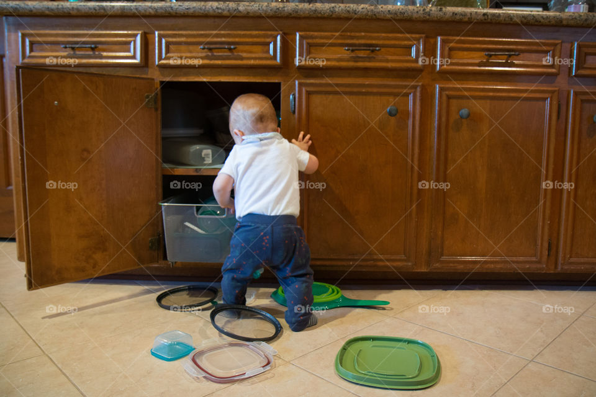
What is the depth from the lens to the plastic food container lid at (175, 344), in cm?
125.3
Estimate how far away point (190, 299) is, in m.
1.639
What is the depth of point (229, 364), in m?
1.186
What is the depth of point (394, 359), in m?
1.163
